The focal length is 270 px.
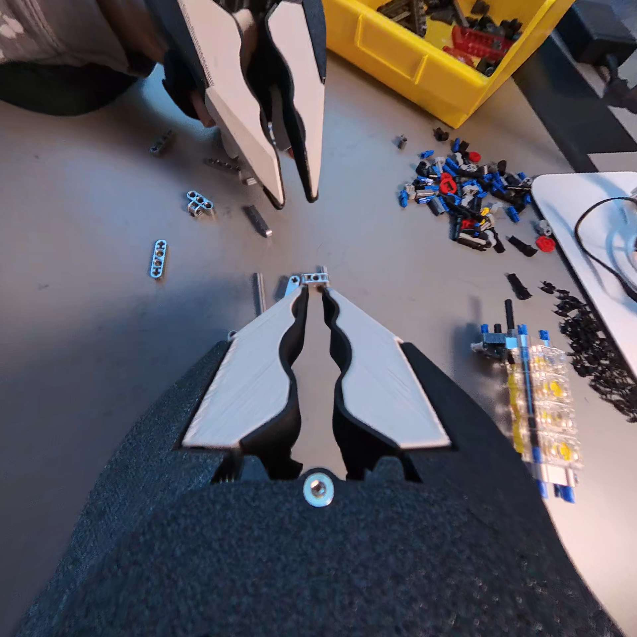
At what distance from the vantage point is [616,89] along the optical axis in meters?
0.36

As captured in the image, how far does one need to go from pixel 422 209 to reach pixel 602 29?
1.380 feet

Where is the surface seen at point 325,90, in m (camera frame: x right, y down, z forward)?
(0.008, -0.245, 0.287)

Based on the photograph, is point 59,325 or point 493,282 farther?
point 493,282

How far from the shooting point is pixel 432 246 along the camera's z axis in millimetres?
230

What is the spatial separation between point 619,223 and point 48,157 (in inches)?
20.25

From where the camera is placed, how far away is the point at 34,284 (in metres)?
0.18

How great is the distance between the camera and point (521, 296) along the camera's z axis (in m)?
0.22

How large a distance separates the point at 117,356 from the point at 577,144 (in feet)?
1.64

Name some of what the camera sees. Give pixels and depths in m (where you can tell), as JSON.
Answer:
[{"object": "transparent yellow engine block", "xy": [537, 392]}, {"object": "yellow bin", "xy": [413, 58], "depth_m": 0.252}]

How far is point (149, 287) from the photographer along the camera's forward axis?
18.8 cm

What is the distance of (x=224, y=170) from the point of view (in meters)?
0.23

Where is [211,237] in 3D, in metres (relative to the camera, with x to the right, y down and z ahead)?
(-0.083, -0.063, 0.208)

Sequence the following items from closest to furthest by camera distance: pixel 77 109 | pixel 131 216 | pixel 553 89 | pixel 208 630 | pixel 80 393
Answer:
pixel 208 630, pixel 80 393, pixel 131 216, pixel 77 109, pixel 553 89

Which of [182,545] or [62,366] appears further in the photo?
[62,366]

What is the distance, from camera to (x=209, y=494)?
2.00 inches

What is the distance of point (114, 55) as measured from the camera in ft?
0.69

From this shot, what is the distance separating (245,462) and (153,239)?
20.0cm
